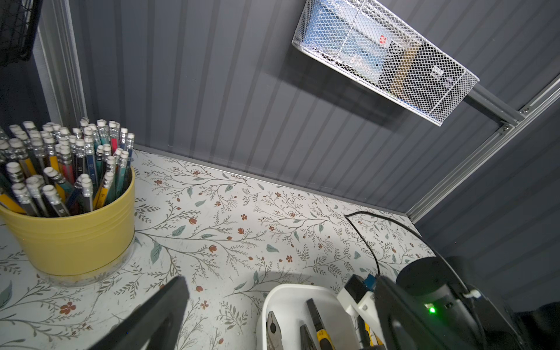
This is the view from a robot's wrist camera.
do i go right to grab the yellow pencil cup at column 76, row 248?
nope
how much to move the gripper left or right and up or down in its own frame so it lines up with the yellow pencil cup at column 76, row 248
23.3cm to the left, 8.4cm down
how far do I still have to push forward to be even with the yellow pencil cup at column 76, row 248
10.3cm
